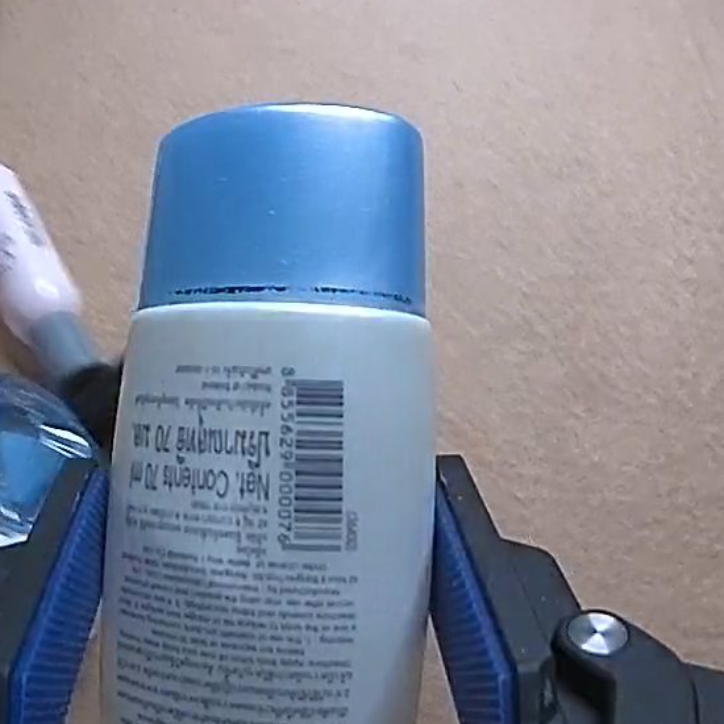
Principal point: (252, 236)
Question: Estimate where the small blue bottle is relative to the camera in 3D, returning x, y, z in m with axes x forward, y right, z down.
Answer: [0.186, -0.059, 0.039]

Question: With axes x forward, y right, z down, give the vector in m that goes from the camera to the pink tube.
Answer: [0.202, -0.062, -0.002]

